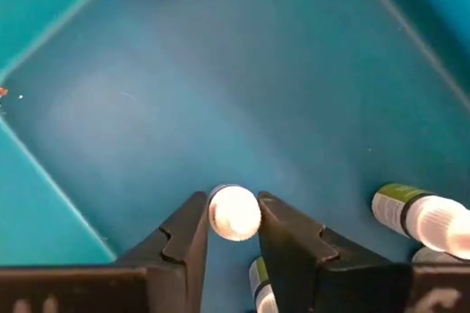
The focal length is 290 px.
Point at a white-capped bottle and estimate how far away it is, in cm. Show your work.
Position in the image: (428, 217)
Endpoints: (424, 244), (440, 196)
Apparent size = √((440 − 424)² + (244 − 196)²) = 51 px
Actual size ≈ 1.7 cm
Depth = focal length × actual size / apparent size = 290 × 1.7 / 51 = 9.7 cm
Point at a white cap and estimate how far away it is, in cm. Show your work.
Position in the image: (235, 217)
Endpoints: (235, 185), (235, 240)
Apparent size = 240 − 185 = 55 px
Actual size ≈ 1.8 cm
Depth = focal length × actual size / apparent size = 290 × 1.8 / 55 = 9.5 cm
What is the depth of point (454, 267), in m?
0.035
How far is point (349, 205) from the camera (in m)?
0.130
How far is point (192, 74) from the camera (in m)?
0.130
